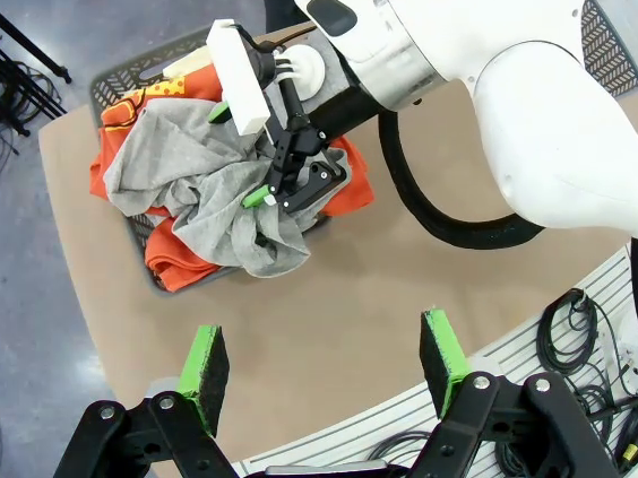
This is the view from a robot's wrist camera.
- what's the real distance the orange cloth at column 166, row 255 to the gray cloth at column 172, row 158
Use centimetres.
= 10.2
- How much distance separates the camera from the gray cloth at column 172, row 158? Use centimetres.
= 39.1
